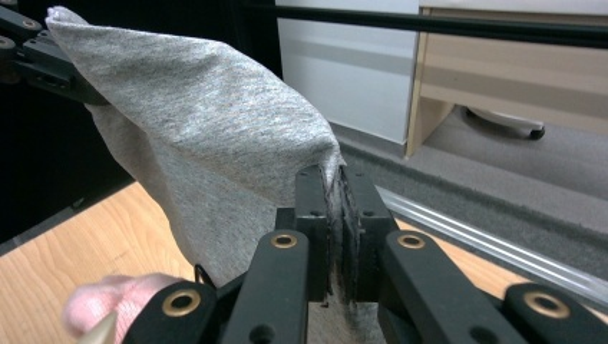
[INFO] sensor-to-spot at [498, 125] distance: 5.2 ft
[INFO] depth of the cloth near [215, 144]: 0.4 ft
[INFO] the spot at [327, 112] z distance from camera: 5.5 ft
[INFO] depth to the spot at [55, 86]: 0.5 ft
[INFO] camera-to-spot at [462, 154] distance: 4.8 ft
[INFO] direct distance the cloth near [215, 144]–the spot at [327, 112]: 5.2 ft
[INFO] sensor-to-spot at [438, 88] distance: 4.1 ft
[INFO] the spot at [531, 162] depth: 4.4 ft
